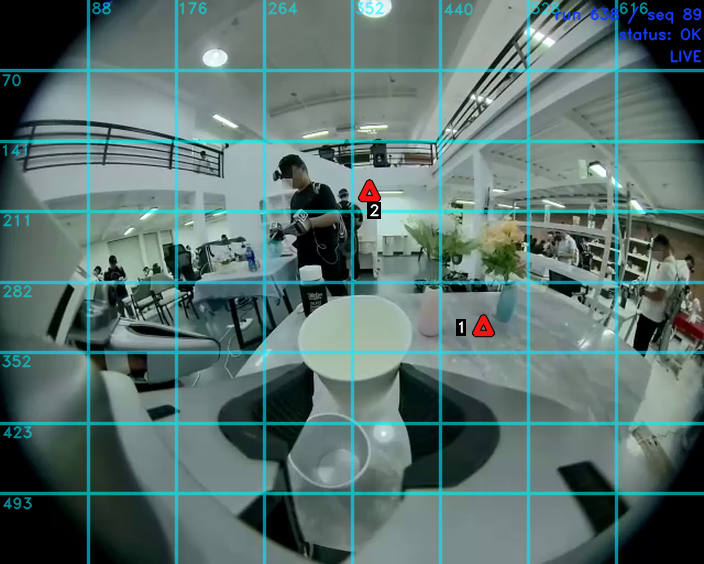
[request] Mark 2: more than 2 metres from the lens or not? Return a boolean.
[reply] true
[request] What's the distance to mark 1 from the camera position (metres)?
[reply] 0.41
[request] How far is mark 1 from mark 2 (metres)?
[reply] 3.52
